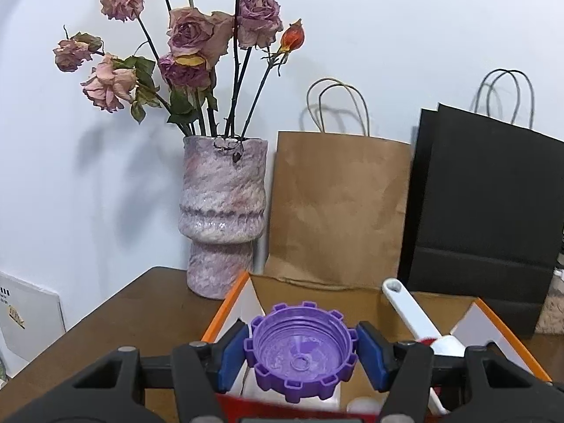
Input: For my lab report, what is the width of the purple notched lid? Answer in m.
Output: 0.047 metres
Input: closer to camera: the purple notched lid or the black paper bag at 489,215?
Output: The purple notched lid
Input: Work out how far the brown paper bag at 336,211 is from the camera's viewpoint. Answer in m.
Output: 0.476 metres
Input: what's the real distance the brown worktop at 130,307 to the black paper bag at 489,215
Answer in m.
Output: 0.534 metres
